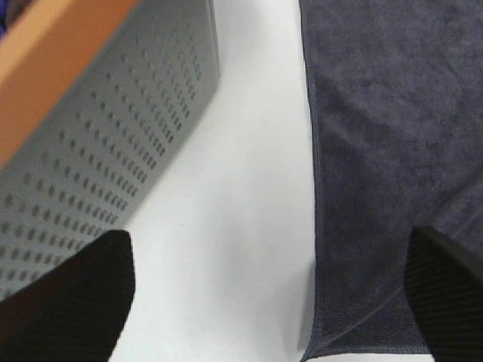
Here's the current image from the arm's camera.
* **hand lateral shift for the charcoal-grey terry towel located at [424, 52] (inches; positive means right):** +5
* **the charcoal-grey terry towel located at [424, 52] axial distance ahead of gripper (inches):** 10
